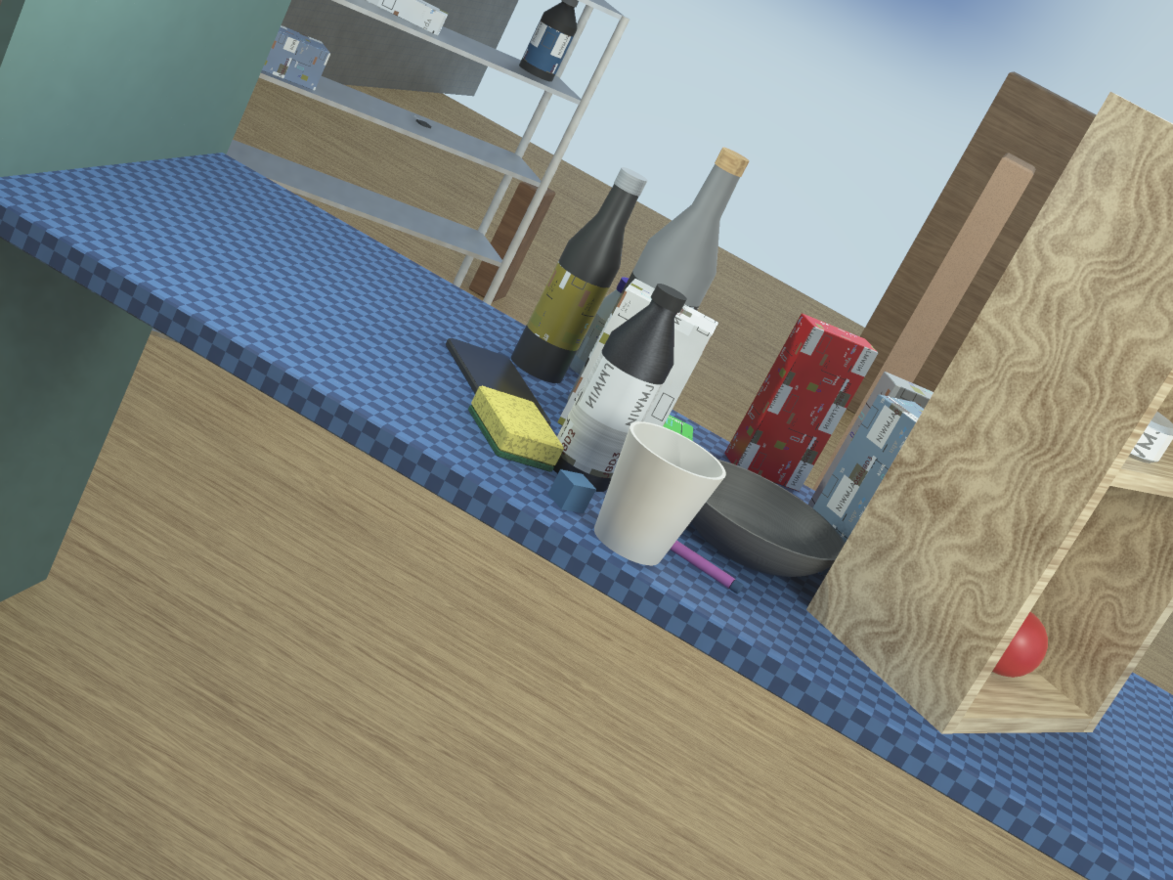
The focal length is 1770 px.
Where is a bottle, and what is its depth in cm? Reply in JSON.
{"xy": [578, 286], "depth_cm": 181.0}
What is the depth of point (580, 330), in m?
1.834
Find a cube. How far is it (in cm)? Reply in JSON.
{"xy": [572, 491], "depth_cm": 153.6}
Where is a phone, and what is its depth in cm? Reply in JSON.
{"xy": [491, 372], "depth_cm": 176.3}
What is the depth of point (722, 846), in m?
2.446
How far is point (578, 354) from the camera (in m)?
1.927
